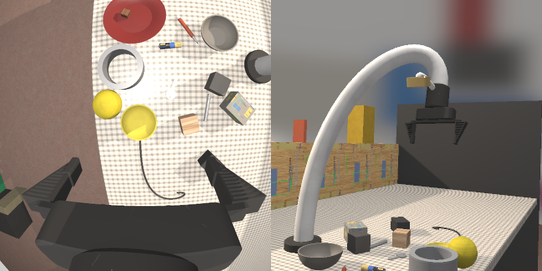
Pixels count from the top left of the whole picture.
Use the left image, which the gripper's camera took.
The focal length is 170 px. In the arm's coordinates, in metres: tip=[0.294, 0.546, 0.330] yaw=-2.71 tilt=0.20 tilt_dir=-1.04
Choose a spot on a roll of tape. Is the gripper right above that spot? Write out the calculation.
Roll of tape: pixel (109, 57)
Where the gripper would land: (151, 118)
Error right in the picture ≈ -0.093 m
Error up in the picture ≈ 0.143 m
Picture right, in the arm's axes = (cos(yaw), sin(yaw)) = (cos(-2.71), sin(-2.71)) = (-0.908, -0.418)
Picture up, in the arm's axes = (-sin(yaw), cos(yaw)) = (0.418, -0.908)
Move = error right × picture right + error up × picture up = -0.093 × (-0.908, -0.418) + 0.143 × (0.418, -0.908) = (0.144, -0.091) m
Target = tip + move = (0.294, 0.546) + (0.144, -0.091) = (0.438, 0.455) m
Length of the move = √(0.144² + (-0.091)²) = 0.170 m
Lined up (within 0.02 m)? 0.170 ≥ 0.02, so no
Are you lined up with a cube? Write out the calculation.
Cube: pixel (189, 124)
Where the gripper would land: (151, 118)
Error right in the picture ≈ 0.084 m
Error up in the picture ≈ -0.007 m
Picture right, in the arm's axes = (cos(yaw), sin(yaw)) = (cos(-2.71), sin(-2.71)) = (-0.908, -0.418)
Picture up, in the arm's axes = (-sin(yaw), cos(yaw)) = (0.418, -0.908)
Move = error right × picture right + error up × picture up = 0.084 × (-0.908, -0.418) + (-0.007) × (0.418, -0.908) = (-0.079, -0.029) m
Target = tip + move = (0.294, 0.546) + (-0.079, -0.029) = (0.215, 0.517) m
Length of the move = √((-0.079)² + (-0.029)²) = 0.084 m
Lined up (within 0.02 m)? 0.084 ≥ 0.02, so no
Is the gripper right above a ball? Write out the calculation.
Ball: pixel (107, 104)
Where the gripper would land: (151, 118)
Error right in the picture ≈ -0.087 m
Error up in the picture ≈ 0.038 m
Picture right, in the arm's axes = (cos(yaw), sin(yaw)) = (cos(-2.71), sin(-2.71)) = (-0.908, -0.418)
Picture up, in the arm's axes = (-sin(yaw), cos(yaw)) = (0.418, -0.908)
Move = error right × picture right + error up × picture up = -0.087 × (-0.908, -0.418) + 0.038 × (0.418, -0.908) = (0.095, 0.002) m
Target = tip + move = (0.294, 0.546) + (0.095, 0.002) = (0.389, 0.548) m
Length of the move = √(0.095² + 0.002²) = 0.095 m
Lined up (within 0.02 m)? 0.095 ≥ 0.02, so no
